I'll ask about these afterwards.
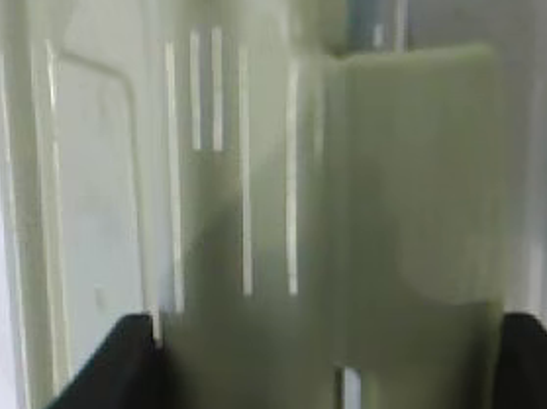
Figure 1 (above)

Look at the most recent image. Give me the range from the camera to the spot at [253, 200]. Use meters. Along the camera's viewing axis, the spot at [253, 200] is 0.097 m out.
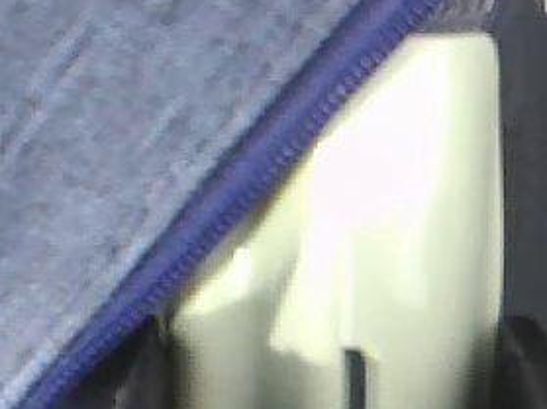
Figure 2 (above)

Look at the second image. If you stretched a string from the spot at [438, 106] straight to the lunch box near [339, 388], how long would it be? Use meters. A string stretched from the spot at [438, 106] to the lunch box near [339, 388] would measure 0.030 m.
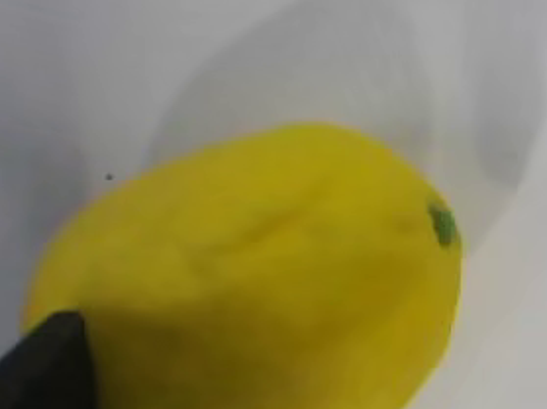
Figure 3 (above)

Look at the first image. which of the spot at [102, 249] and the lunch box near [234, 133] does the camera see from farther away Of the spot at [102, 249] and the lunch box near [234, 133], the one with the larger depth is the spot at [102, 249].
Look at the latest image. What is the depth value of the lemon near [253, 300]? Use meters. From the lens, the lemon near [253, 300] is about 0.119 m away.
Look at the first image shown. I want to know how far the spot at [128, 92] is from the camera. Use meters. The spot at [128, 92] sits 0.120 m from the camera.
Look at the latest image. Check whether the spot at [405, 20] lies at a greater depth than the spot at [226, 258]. yes
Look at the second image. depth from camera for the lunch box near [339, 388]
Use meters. The range from the camera to the lunch box near [339, 388] is 0.099 m.
